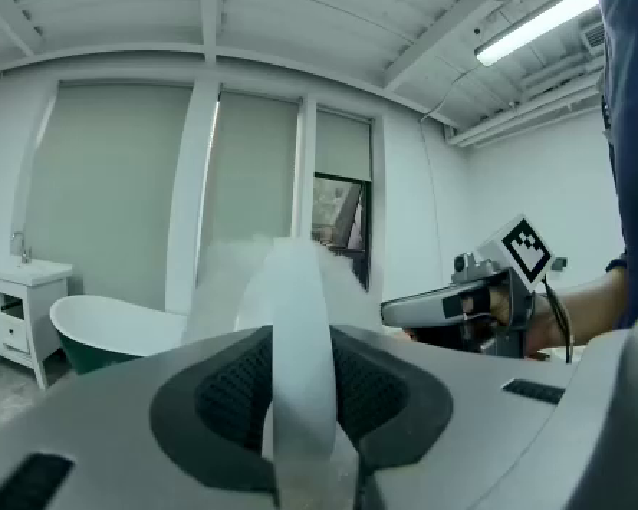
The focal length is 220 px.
Along the camera's viewing axis, the spot at pixel column 328, row 224 is 2.2 m out.
Comparing the spot at pixel column 145, row 187 with the spot at pixel column 326, row 219, the nearer to the camera is the spot at pixel column 145, row 187.
The spot at pixel column 99, row 259 has a depth from the camera of 1.2 m.
From the viewpoint of this photo, the spot at pixel column 375, row 76 is 1.7 m away.
The spot at pixel column 341, row 196 appears at a camera distance of 2.2 m.
